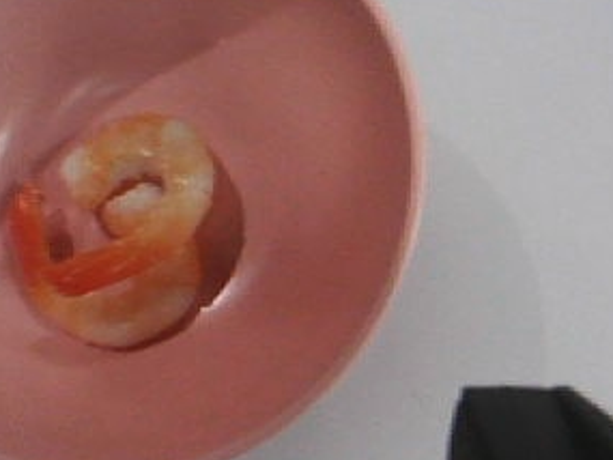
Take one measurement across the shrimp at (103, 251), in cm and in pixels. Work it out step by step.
True size ≈ 5.6 cm
Edge pixels: (32, 302), (214, 173)
Apparent size = √((214 - 32)² + (302 - 173)²) = 223 px
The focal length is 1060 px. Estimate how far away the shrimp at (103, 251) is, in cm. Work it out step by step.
Distance from the camera = focal length · true size / apparent size = 1060 · 5.6 / 223 = 26.6 cm
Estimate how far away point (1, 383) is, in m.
0.241
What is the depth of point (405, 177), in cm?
21.6
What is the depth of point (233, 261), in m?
0.269
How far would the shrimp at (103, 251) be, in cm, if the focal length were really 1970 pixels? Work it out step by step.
Distance from the camera = focal length · true size / apparent size = 1970 · 5.6 / 223 = 49.5 cm
